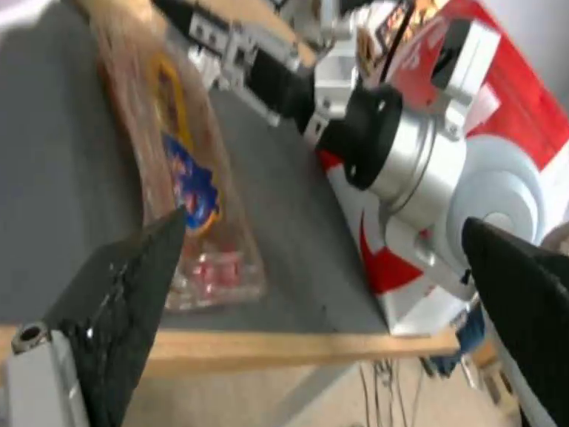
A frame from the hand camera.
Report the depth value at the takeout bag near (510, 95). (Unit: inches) approximately 14.7 in
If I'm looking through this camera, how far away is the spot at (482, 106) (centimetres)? approximately 38.0 cm
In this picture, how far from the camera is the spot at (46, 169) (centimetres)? approximately 24.1 cm
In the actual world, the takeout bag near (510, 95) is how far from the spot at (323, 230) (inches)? approximately 9.5 in
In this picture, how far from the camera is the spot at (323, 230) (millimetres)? approximately 480 mm
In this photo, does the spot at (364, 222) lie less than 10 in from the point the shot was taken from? no
